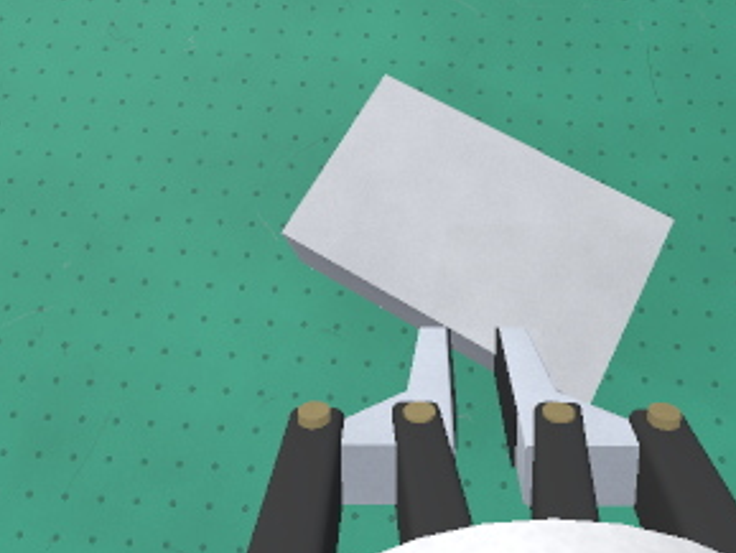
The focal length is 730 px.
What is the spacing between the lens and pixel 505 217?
0.188 m

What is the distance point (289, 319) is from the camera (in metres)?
0.220

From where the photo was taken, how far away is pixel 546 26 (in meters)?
0.234

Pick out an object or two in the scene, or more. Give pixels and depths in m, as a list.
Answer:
- block (477, 235): 0.188 m

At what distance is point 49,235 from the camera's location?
0.232m
